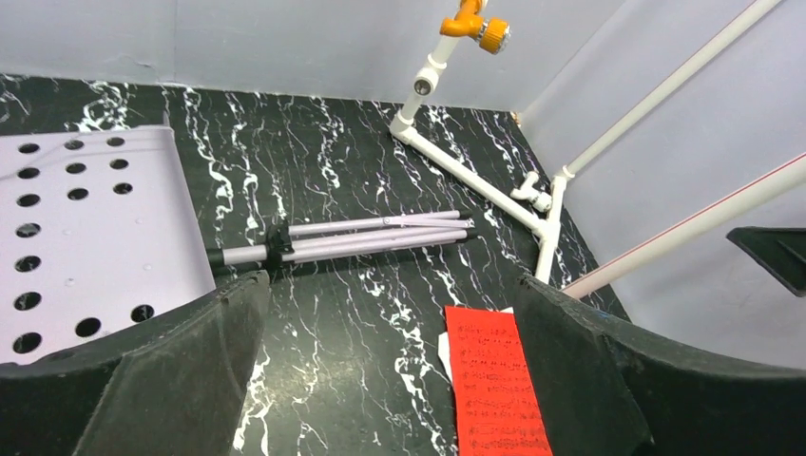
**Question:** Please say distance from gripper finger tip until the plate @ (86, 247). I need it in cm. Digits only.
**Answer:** 40.8

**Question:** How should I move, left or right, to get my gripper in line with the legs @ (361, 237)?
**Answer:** left

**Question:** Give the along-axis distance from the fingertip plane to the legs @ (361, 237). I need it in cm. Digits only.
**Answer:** 28.2

